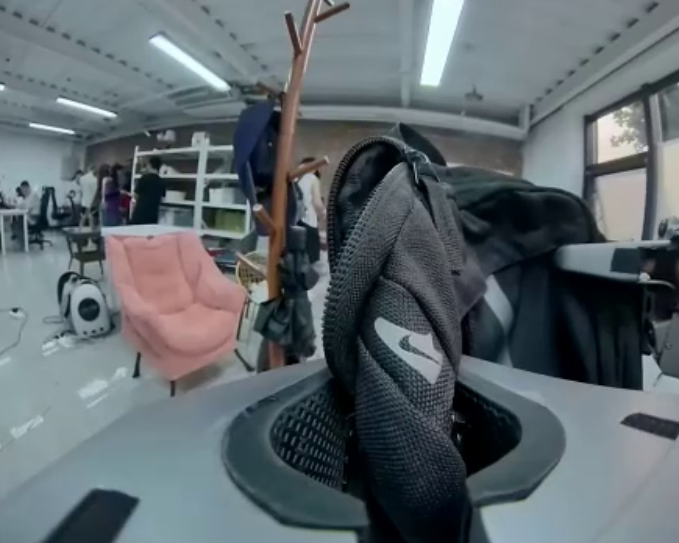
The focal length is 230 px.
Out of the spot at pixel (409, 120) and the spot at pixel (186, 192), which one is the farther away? The more distant is the spot at pixel (186, 192).
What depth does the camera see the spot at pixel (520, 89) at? Roughly 6.1 feet.
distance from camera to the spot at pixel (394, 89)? Roughly 8.7 feet from the viewpoint.
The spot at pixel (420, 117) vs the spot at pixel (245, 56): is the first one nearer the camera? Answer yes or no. no
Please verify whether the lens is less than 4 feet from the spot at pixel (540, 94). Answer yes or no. no
